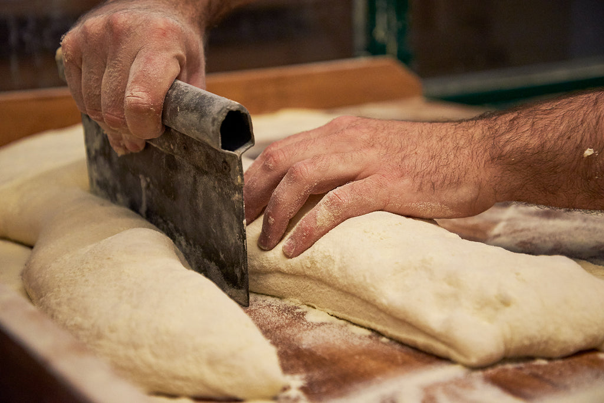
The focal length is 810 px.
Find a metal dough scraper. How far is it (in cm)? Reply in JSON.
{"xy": [185, 181], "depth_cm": 49.3}
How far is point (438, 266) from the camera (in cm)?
44.2
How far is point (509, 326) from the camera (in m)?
0.418
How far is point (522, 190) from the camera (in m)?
0.520
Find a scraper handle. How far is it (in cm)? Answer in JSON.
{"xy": [200, 115], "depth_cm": 44.6}
